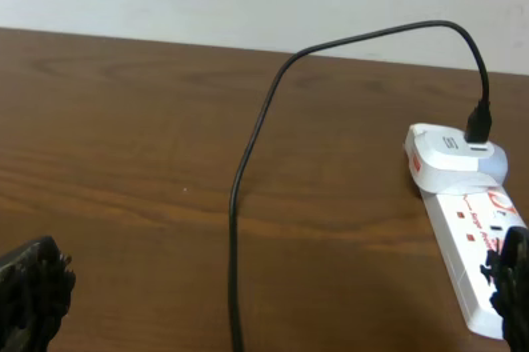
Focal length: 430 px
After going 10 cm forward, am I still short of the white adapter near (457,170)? Yes.
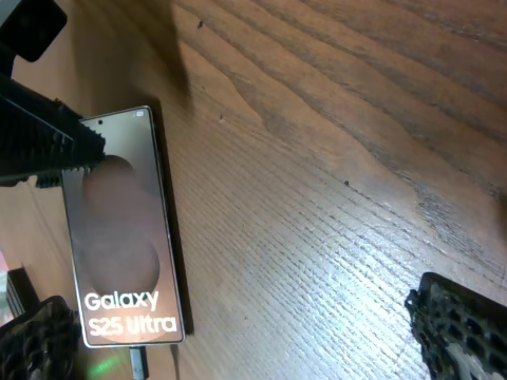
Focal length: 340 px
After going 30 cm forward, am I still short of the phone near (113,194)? No.
